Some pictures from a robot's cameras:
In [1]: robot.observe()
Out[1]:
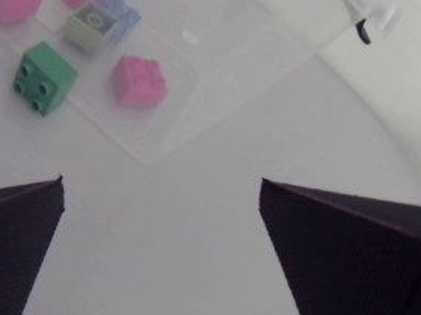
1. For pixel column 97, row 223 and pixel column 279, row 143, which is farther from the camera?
pixel column 279, row 143
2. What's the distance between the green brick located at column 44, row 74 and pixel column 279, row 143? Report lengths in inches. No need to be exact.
10
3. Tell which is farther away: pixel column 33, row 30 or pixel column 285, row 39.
pixel column 33, row 30
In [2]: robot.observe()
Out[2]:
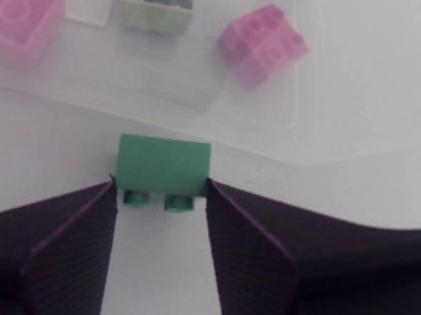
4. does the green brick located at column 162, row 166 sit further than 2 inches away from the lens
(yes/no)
yes
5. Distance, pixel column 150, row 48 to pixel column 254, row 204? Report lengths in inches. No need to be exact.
4
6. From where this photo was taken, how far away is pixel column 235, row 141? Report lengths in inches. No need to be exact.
6
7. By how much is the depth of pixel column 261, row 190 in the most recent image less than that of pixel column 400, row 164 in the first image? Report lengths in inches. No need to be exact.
20
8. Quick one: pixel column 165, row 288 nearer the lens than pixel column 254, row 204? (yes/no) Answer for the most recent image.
no
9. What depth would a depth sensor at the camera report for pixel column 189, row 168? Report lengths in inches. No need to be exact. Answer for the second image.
5
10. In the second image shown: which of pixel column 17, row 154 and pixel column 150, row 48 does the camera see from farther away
pixel column 150, row 48
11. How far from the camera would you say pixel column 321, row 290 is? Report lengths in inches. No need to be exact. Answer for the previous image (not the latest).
3
